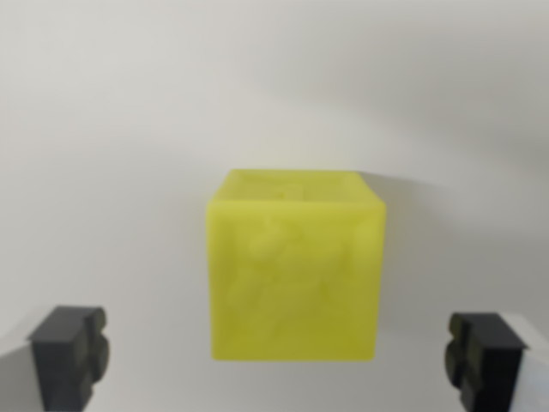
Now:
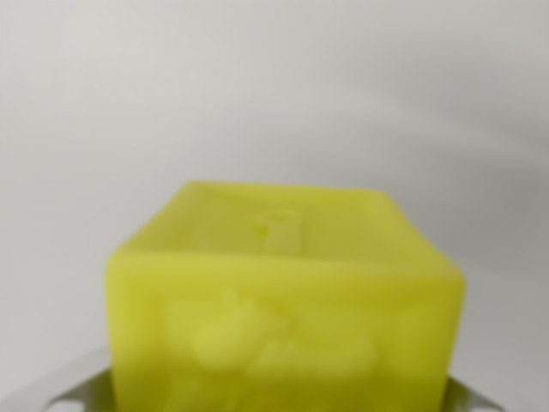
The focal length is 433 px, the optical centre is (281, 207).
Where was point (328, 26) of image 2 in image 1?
out of view
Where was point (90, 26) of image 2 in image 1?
out of view
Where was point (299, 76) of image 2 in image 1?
[326, 93]
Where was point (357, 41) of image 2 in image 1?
[440, 20]
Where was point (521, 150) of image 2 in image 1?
out of view
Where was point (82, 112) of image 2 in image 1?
out of view
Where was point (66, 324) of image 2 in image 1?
out of view
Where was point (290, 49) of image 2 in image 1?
[307, 40]
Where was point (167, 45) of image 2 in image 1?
[64, 41]
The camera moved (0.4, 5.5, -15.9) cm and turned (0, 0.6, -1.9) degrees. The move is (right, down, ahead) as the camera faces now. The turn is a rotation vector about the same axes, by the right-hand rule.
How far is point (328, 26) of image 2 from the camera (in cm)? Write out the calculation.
Same point in image 1: out of view, so can't triangulate
Estimated depth ~ 31.8 cm
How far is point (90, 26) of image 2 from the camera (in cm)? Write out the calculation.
Same point in image 1: out of view, so can't triangulate
Estimated depth ~ 31.9 cm
